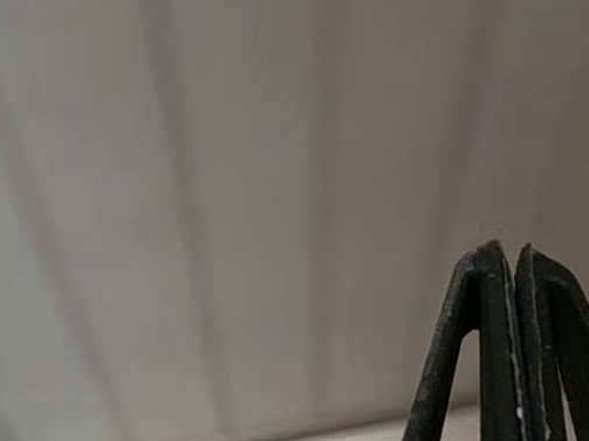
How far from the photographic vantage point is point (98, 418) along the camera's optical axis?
39.18 inches

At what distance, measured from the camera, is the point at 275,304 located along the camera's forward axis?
33.54 inches

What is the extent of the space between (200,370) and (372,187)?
1.178ft

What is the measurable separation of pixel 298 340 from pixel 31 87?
445 millimetres

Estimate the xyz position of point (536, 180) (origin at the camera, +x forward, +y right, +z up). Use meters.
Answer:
(0.744, 0.247, 0.043)

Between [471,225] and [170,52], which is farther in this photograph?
[471,225]

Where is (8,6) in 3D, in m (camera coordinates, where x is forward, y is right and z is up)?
(0.548, -0.180, 0.137)

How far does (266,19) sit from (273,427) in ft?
2.253

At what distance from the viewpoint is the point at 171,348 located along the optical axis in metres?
0.889

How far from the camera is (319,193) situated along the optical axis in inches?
28.33

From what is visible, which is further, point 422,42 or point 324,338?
point 324,338

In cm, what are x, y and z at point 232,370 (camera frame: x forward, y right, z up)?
(95.3, -7.4, -18.7)

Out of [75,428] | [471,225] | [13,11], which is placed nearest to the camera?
[13,11]

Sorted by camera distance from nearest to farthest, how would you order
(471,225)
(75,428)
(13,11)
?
1. (13,11)
2. (471,225)
3. (75,428)

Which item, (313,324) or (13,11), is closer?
(13,11)

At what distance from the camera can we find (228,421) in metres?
1.060

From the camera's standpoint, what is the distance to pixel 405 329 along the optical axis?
0.933 m

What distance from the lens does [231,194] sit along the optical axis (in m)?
0.709

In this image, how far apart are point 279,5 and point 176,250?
286 millimetres

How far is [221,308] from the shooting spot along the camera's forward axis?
84.6cm

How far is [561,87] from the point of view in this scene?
25.66 inches

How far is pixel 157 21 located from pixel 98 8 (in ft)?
0.123

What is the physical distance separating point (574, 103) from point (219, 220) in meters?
0.347
